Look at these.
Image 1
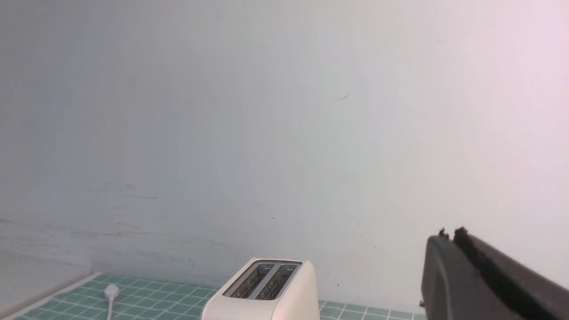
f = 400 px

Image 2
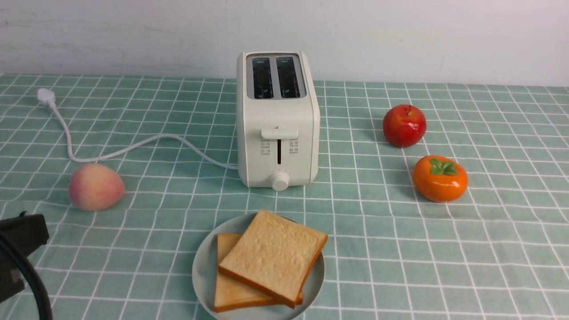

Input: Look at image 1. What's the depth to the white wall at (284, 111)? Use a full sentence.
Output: The distance between the lens and the white wall at (284, 111) is 85.4 cm.
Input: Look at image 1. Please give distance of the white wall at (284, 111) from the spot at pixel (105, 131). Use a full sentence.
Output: Measured point to point, the white wall at (284, 111) and the spot at pixel (105, 131) are 50.0 cm apart.
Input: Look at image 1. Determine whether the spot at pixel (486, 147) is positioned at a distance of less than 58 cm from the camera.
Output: No.
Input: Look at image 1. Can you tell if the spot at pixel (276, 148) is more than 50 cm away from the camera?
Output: Yes.
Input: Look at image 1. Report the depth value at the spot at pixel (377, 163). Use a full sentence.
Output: The spot at pixel (377, 163) is at a depth of 80.6 cm.
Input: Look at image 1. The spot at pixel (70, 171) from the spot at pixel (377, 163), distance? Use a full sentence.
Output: distance from the spot at pixel (70, 171) to the spot at pixel (377, 163) is roughly 83.3 cm
